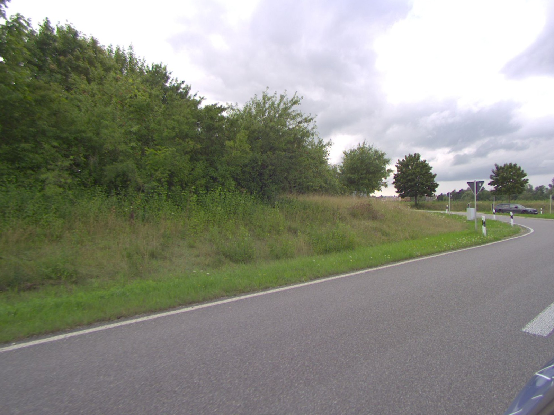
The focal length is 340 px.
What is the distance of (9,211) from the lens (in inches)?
333

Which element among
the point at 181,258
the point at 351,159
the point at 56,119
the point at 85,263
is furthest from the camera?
the point at 351,159

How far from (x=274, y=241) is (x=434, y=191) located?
65.3 metres

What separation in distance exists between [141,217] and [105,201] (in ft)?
3.75

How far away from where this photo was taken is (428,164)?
68690 mm

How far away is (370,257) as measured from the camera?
31.2ft

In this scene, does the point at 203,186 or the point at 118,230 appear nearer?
the point at 118,230

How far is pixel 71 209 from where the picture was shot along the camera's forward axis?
31.6 feet

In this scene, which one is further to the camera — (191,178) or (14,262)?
(191,178)

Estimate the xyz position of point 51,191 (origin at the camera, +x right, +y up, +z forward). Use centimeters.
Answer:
(-592, 39, 888)

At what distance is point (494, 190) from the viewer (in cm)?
6332

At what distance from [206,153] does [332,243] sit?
26.3 ft

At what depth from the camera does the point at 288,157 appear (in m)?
17.5

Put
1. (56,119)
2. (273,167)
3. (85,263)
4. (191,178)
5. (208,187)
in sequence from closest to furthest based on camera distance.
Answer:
1. (85,263)
2. (56,119)
3. (191,178)
4. (208,187)
5. (273,167)

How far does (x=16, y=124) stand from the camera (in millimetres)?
10517

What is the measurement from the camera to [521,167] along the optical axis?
61443mm

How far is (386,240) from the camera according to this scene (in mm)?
15117

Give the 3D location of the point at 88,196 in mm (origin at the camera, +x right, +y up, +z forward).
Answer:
(-6073, 329, 10971)

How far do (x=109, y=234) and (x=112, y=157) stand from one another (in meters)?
3.80

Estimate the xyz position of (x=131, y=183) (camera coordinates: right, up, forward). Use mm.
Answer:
(-4913, 778, 11533)

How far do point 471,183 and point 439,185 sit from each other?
55495 mm

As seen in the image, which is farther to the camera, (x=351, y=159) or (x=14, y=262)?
(x=351, y=159)

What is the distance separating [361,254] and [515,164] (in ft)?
214
